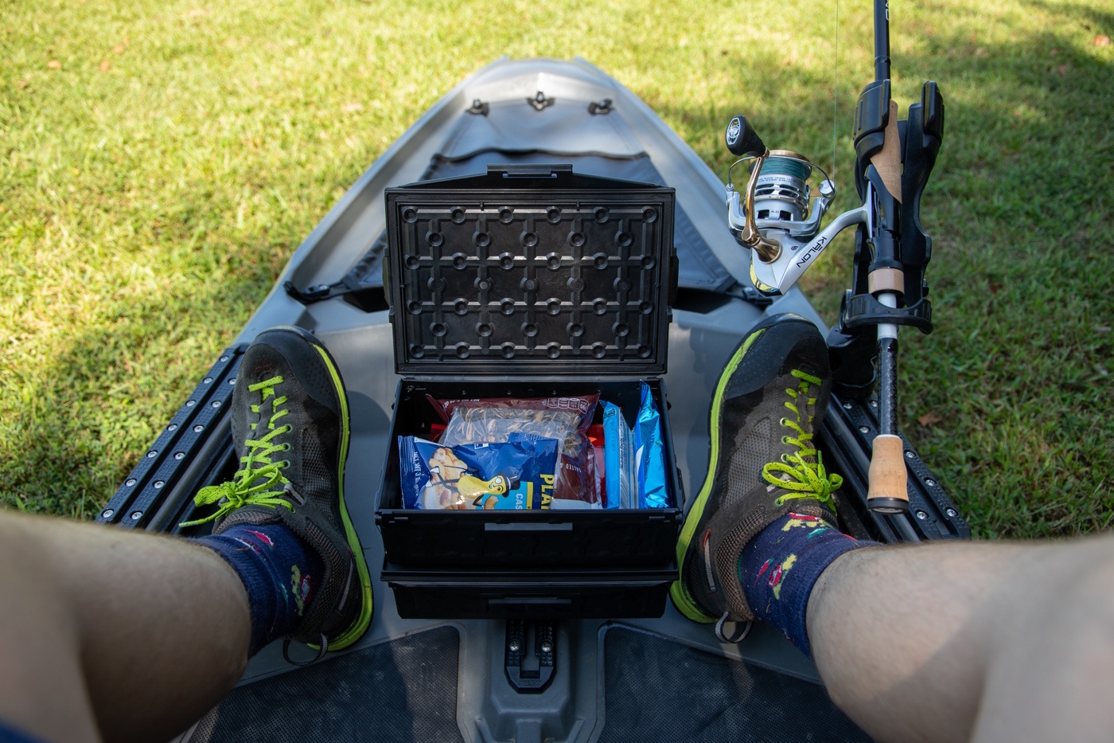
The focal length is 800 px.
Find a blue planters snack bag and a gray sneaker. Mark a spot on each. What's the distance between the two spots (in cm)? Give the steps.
Blue planters snack bag: pixel (478, 475), depth ~ 73.0 cm
Gray sneaker: pixel (297, 475), depth ~ 74.0 cm
Difference in the image plane ~ 16.9 cm
Depth difference = 74.0 - 73.0 = 1.0 cm
Total distance = sqrt(difference in the image plane**2 + depth difference**2) = sqrt(16.9**2 + 1.0**2) = 16.9 cm
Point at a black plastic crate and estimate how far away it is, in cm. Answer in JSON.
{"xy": [529, 339], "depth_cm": 77.1}
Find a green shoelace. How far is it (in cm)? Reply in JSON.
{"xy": [253, 464], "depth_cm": 74.3}
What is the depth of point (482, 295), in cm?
76.3
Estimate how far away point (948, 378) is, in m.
1.07
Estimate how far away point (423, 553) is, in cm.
64.6
